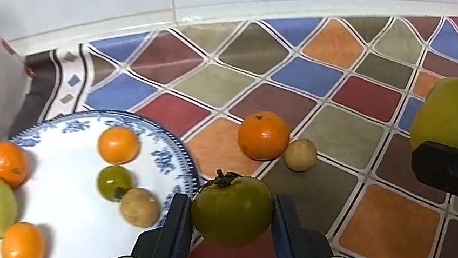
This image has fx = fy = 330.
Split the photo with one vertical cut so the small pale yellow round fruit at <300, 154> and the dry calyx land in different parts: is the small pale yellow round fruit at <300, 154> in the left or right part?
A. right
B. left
A

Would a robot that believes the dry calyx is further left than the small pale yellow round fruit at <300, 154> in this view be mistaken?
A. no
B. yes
A

